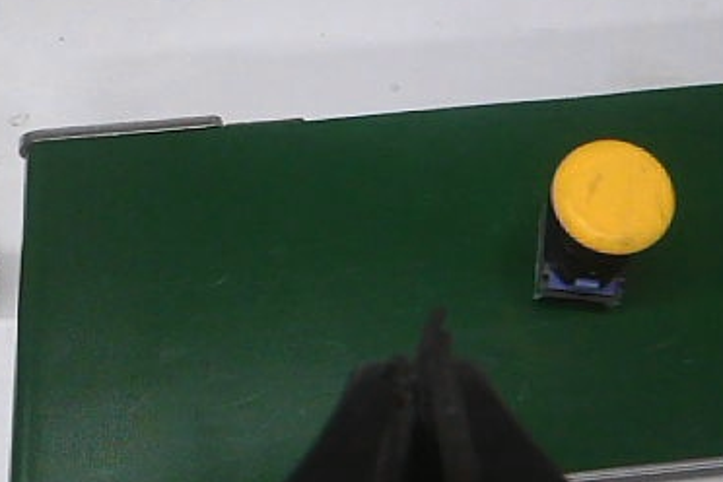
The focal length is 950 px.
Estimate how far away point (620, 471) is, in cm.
33.7
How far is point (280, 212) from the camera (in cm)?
37.1
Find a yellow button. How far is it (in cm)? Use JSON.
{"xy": [613, 197], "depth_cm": 30.3}
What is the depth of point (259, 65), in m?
0.47
